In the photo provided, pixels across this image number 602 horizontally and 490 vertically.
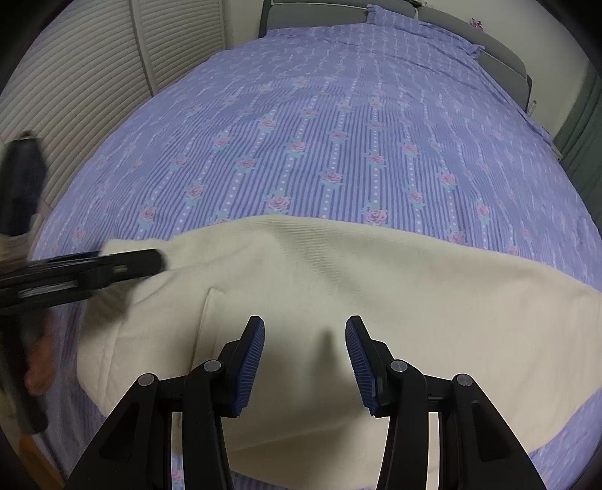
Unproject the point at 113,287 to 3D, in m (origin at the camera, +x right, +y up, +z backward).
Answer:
(-0.164, -0.023, -0.150)

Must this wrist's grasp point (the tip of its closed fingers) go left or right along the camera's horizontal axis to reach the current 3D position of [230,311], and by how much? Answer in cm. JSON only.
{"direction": "left", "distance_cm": 5.3}

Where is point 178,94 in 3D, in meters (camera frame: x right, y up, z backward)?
(-0.308, 0.405, -0.399)

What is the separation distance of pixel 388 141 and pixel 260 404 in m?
0.34

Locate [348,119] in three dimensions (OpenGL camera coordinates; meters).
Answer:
(0.068, 0.216, -0.307)

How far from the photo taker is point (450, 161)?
28.1cm

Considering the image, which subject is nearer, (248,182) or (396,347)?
(396,347)

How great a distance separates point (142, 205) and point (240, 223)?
0.17m

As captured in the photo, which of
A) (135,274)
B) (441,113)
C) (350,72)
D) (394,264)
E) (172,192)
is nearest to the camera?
(135,274)

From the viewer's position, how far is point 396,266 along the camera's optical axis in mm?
176

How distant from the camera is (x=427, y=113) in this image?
34.9cm

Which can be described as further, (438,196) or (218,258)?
(438,196)

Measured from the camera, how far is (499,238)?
221mm

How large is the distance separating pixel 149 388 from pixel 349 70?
26.36 inches

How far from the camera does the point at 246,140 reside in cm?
28.1

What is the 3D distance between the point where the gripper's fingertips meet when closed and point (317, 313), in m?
0.03

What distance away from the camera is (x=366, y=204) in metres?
0.24

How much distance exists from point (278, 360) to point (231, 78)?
0.59 m

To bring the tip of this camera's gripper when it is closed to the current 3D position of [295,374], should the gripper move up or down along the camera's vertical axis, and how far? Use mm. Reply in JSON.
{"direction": "down", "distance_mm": 42}

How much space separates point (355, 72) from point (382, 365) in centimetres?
62.3

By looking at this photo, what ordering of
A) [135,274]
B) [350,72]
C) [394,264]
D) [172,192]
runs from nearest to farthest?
[135,274], [394,264], [172,192], [350,72]

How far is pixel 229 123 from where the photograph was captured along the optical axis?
30.2cm

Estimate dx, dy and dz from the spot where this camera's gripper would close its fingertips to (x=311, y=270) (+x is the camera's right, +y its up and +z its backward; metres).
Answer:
(0.004, 0.029, -0.042)

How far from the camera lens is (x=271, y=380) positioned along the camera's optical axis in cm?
14.4

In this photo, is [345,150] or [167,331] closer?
[167,331]

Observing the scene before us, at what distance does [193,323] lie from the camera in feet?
0.48

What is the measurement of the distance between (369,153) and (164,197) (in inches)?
10.37
